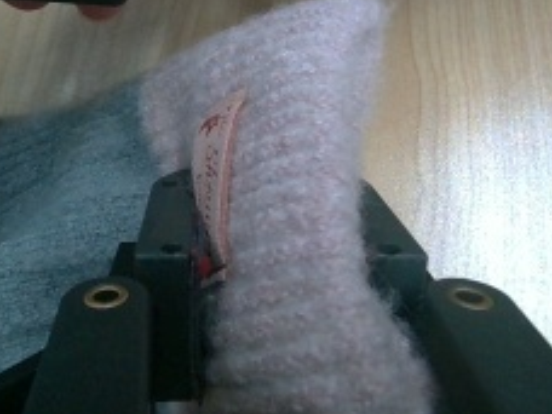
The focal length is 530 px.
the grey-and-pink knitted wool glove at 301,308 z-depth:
72 mm
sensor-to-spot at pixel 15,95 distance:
152 mm
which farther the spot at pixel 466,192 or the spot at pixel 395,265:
the spot at pixel 466,192
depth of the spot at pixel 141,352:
60 mm
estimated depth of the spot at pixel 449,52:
145 mm
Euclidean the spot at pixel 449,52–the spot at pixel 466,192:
41 mm
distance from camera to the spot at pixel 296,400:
70 mm
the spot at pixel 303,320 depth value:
71 mm
